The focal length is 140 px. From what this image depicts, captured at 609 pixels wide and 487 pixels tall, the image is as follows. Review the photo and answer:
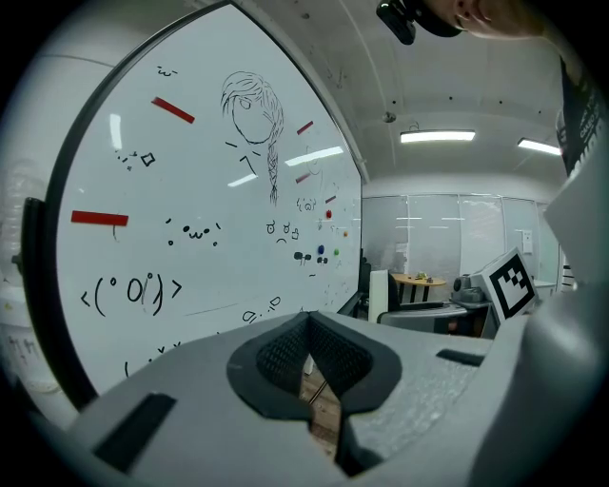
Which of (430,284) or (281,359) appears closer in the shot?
(281,359)

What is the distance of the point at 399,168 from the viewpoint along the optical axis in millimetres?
2660

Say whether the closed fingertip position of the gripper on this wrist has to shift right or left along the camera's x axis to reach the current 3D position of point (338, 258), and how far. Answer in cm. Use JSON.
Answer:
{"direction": "right", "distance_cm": 13.1}

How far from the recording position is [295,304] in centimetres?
34.4

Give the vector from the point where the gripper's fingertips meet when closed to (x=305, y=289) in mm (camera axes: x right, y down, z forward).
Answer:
(-7, 77, 275)

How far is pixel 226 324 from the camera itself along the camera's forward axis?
0.189 m

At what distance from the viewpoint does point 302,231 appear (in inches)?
14.22

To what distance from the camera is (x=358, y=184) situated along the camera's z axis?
93.4 centimetres

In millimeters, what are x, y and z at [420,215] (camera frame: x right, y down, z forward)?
(2323, -549, 2449)

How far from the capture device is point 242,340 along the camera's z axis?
0.062 metres

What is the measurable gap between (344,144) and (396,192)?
8.928ft

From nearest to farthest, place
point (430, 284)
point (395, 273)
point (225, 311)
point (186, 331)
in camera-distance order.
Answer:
point (186, 331)
point (225, 311)
point (430, 284)
point (395, 273)

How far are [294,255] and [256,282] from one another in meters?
0.119

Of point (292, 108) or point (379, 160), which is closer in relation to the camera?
point (292, 108)

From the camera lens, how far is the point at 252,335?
0.223ft

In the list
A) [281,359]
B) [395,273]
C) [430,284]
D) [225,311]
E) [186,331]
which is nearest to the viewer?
[281,359]

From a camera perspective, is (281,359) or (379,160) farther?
(379,160)

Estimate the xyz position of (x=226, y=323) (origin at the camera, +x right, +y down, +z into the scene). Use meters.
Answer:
(-0.122, 0.126, 0.189)

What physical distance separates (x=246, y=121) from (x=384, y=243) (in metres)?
3.137

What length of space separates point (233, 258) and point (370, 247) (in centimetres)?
311.3

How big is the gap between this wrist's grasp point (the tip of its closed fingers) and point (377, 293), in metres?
0.093

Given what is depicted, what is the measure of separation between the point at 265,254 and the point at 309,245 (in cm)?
15.9

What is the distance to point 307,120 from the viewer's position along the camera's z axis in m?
0.365

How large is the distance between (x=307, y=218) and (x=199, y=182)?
270 mm

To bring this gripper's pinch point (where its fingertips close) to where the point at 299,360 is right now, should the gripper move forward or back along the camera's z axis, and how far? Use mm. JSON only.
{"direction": "back", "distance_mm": 29}

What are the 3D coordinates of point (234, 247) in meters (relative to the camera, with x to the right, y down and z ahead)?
(-0.108, 0.008, 0.205)

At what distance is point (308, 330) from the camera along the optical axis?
0.318 feet
